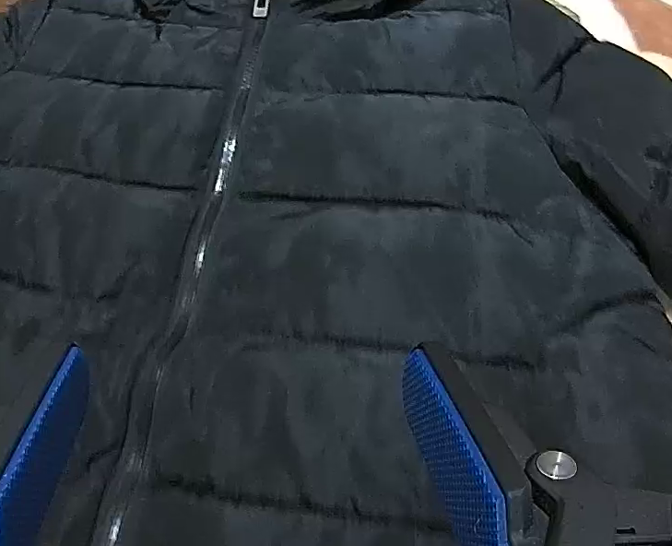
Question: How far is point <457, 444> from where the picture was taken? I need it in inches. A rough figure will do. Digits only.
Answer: 4

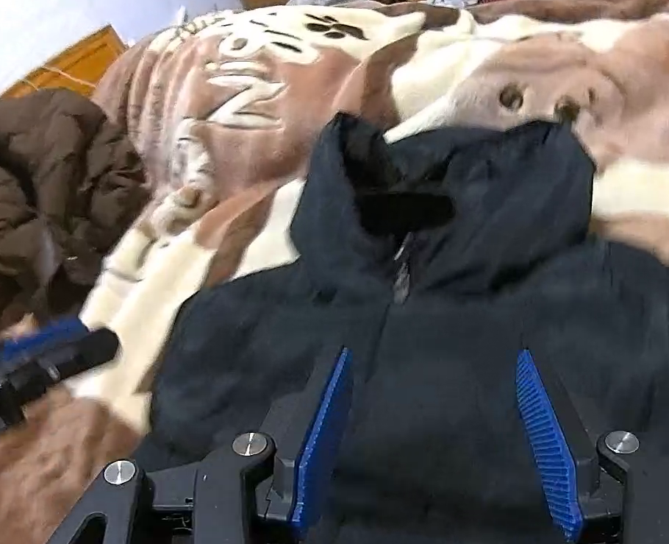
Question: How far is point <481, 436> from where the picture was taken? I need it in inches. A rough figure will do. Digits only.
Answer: 9

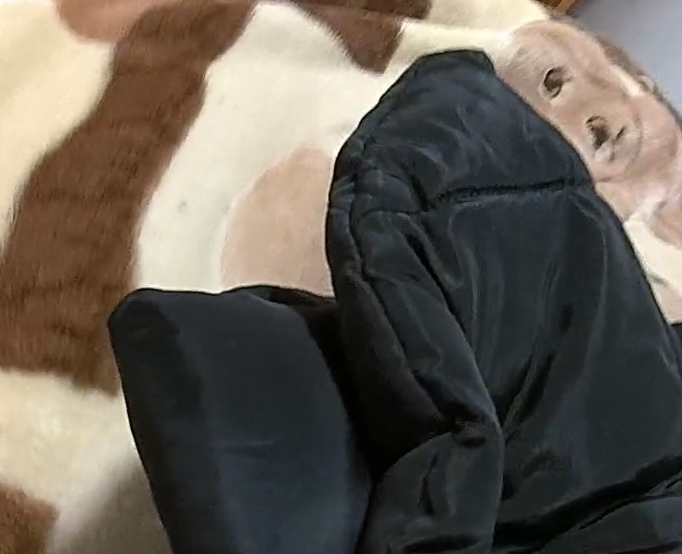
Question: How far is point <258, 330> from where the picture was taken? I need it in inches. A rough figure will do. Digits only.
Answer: 4

